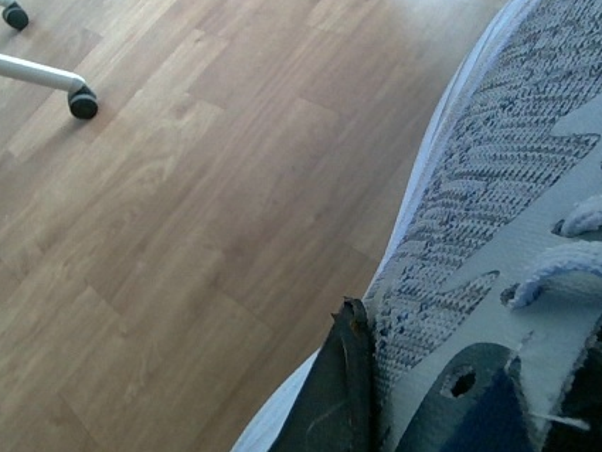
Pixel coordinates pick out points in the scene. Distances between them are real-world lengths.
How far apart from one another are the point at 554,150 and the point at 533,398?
0.04 metres

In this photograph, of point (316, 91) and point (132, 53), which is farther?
point (132, 53)

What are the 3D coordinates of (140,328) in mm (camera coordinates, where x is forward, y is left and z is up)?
(770, 214, -136)

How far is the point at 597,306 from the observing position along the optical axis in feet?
0.23

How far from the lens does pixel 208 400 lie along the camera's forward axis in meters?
0.68

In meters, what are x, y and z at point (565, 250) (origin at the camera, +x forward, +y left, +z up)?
(0.075, -0.036, -0.003)

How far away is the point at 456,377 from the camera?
0.07 metres

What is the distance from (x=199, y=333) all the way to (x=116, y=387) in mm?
130

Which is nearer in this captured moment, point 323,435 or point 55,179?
point 323,435

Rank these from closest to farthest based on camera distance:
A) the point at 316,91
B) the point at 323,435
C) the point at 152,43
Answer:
the point at 323,435 → the point at 316,91 → the point at 152,43

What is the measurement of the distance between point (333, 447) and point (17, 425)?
84.6cm

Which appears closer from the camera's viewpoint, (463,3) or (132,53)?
(463,3)

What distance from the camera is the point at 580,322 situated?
0.07 m

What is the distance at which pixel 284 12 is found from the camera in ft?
3.20

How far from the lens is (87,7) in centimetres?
127.0

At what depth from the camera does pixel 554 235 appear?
0.08m

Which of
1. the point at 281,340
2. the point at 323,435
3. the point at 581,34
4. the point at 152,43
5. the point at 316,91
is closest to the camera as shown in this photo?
the point at 323,435

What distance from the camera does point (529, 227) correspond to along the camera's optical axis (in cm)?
8.5

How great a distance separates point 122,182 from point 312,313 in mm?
431

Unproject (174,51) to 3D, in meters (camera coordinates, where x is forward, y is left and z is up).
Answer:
(1.047, 0.235, 0.326)

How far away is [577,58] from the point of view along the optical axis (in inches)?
4.08

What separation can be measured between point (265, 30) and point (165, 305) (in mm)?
503

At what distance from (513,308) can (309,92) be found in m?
0.80
